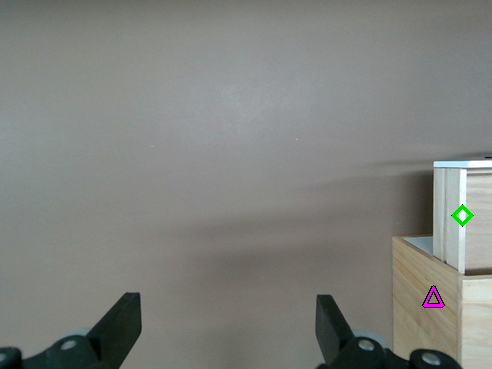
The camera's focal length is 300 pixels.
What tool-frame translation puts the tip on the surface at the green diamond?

right by 29.9 cm; up by 0.4 cm; forward by 23.6 cm

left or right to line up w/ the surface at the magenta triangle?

right

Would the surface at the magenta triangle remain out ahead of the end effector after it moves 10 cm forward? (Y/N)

Y

